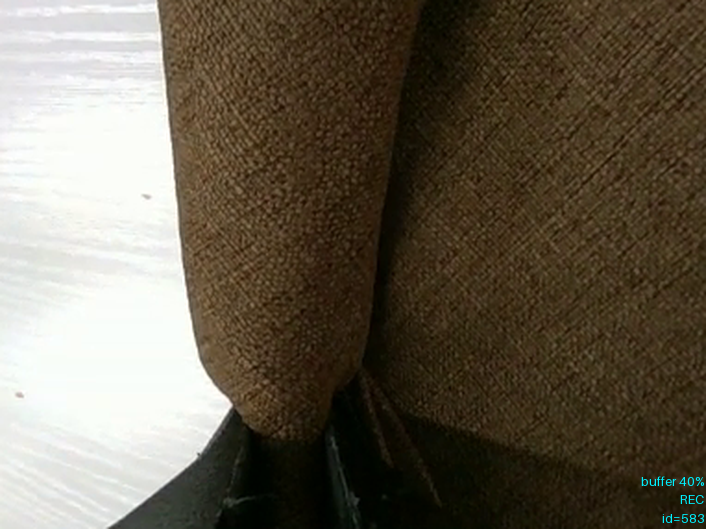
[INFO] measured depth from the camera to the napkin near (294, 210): 11.1 centimeters.
